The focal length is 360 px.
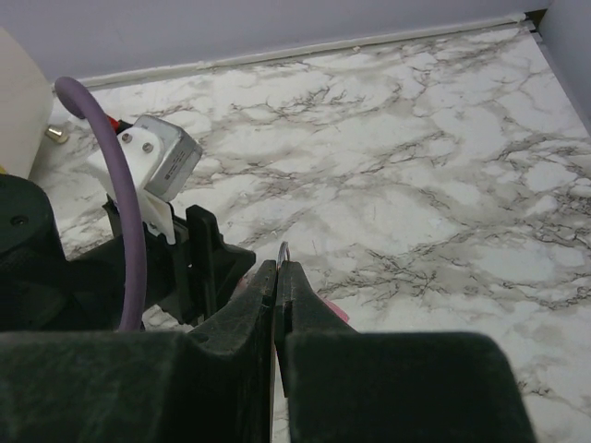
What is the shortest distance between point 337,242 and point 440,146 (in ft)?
0.62

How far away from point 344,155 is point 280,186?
0.10 metres

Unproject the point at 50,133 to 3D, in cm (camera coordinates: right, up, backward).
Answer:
(-37.3, 13.6, -54.3)

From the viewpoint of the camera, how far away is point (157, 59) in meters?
0.62

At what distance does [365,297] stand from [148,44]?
0.53 meters

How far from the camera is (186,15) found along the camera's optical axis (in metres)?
0.55

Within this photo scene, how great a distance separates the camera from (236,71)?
0.59 meters

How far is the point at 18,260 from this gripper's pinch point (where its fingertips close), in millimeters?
111

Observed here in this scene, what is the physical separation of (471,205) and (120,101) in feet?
1.80

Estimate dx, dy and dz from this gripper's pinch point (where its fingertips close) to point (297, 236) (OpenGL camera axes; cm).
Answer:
(0.7, 0.2, -28.5)

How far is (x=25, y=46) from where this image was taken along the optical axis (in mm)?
578

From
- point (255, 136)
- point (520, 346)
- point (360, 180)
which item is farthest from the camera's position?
point (255, 136)

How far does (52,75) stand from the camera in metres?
0.63

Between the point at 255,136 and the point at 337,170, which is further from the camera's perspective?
the point at 255,136

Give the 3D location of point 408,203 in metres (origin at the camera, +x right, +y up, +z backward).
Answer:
(0.134, 0.024, -0.437)

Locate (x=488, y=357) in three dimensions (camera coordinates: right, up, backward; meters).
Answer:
(0.018, -0.012, -0.033)

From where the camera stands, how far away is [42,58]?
0.60 m

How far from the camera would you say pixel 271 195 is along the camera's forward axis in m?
0.47

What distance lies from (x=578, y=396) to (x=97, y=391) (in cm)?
42.4

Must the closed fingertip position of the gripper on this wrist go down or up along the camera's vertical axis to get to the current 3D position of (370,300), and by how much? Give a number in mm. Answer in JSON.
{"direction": "down", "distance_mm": 64}

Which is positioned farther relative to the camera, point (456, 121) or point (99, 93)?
point (99, 93)

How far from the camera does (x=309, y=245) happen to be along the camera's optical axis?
427 millimetres

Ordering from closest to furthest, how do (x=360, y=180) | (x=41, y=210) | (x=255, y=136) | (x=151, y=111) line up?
(x=41, y=210), (x=360, y=180), (x=255, y=136), (x=151, y=111)

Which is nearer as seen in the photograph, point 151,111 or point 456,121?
point 456,121

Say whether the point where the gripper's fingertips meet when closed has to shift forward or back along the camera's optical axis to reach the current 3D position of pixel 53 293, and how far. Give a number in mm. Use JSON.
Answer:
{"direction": "forward", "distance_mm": 25}

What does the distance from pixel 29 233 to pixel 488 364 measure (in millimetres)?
179

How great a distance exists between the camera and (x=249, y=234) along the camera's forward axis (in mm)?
444
